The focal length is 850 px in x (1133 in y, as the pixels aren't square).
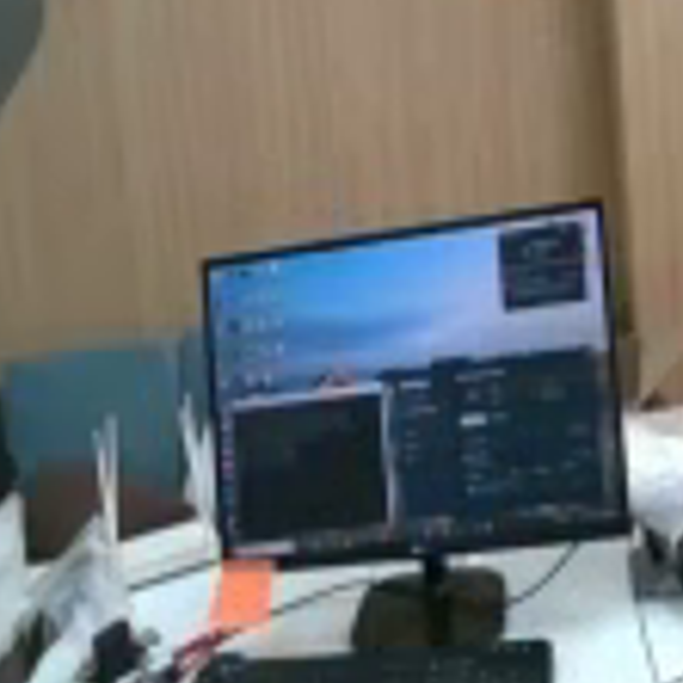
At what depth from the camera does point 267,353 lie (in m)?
1.176

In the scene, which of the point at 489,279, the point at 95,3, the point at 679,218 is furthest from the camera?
the point at 95,3

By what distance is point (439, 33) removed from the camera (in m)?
2.748

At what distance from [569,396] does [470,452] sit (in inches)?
5.51

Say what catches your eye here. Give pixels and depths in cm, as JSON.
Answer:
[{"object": "black-framed monitor", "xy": [415, 396], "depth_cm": 112.6}]

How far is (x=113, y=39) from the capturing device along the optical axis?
282.9 cm

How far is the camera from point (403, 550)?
1.136 metres

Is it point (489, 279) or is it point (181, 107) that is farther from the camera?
point (181, 107)

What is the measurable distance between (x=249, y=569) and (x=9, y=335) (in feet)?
6.898

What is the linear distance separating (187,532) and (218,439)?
15.21 inches

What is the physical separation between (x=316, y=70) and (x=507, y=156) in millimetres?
675

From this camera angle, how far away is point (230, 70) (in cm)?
281.5

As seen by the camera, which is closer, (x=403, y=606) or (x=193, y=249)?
(x=403, y=606)

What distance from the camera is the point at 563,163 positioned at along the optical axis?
2773mm

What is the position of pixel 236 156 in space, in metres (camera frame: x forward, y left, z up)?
(2.856, 0.346, 0.469)

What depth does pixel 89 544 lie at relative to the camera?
1.223 metres

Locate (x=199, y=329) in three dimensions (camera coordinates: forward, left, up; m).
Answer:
(2.914, 0.468, 0.037)

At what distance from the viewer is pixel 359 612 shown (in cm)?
119.2
